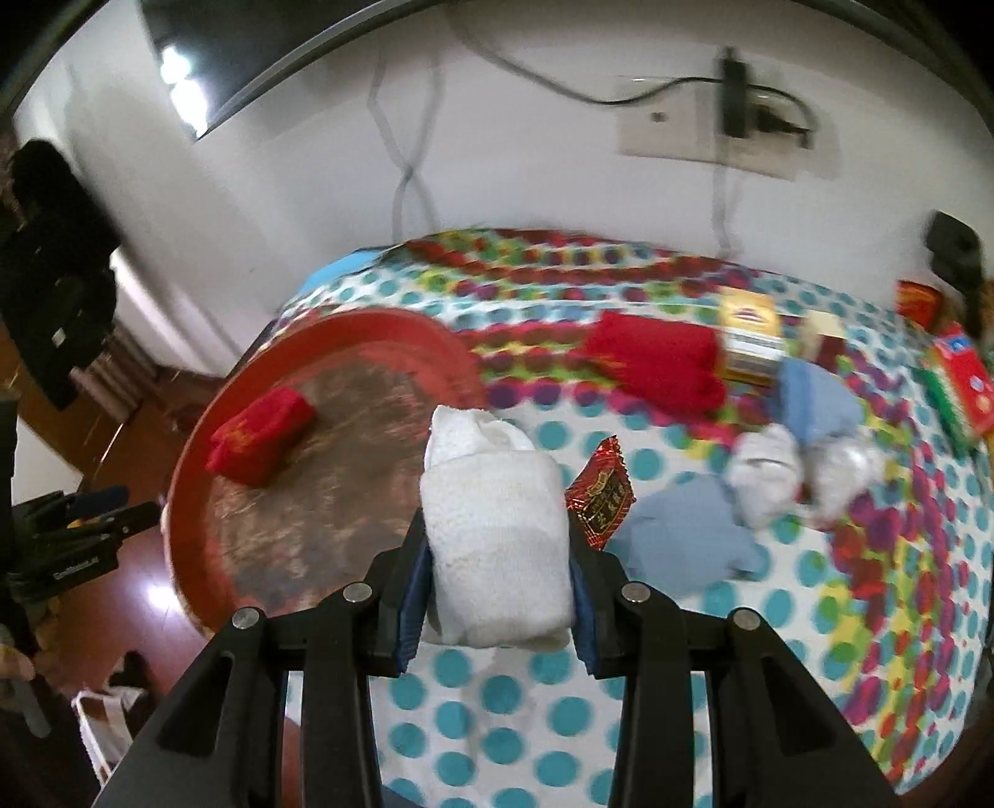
Give me the width of the rolled white sock, please. Answer in a sentence.
My estimate is 3.9 cm.

Tell me how far into the scene the tray sits, measured from the camera. Tell me briefly.
Approximately 28.4 cm.

